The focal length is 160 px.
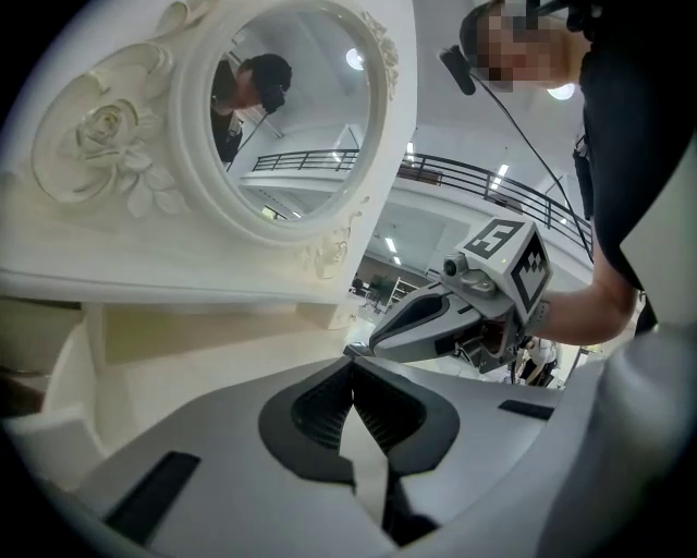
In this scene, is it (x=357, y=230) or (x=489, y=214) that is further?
(x=489, y=214)

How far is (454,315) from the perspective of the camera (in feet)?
0.432

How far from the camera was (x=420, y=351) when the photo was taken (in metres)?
0.133

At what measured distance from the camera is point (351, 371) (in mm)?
99

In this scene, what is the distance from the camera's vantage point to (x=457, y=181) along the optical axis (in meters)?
2.452

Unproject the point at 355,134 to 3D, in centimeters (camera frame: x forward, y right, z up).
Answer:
(337.5, 14.4, 359.2)

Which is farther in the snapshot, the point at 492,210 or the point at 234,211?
the point at 492,210

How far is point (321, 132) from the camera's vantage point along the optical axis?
354.0cm

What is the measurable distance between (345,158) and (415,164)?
1.724 m

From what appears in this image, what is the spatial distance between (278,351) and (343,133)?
5.013m

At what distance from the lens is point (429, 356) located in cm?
13.2

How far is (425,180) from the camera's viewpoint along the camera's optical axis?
2.662 m

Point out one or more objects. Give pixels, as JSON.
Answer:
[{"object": "oval mirror", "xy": [289, 114]}]

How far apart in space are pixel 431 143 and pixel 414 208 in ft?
7.013

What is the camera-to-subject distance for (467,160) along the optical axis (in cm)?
261.1

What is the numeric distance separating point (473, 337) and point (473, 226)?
2810 mm

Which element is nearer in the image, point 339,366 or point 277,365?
point 339,366

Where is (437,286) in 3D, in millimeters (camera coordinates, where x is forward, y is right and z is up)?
(186, 106, -10)
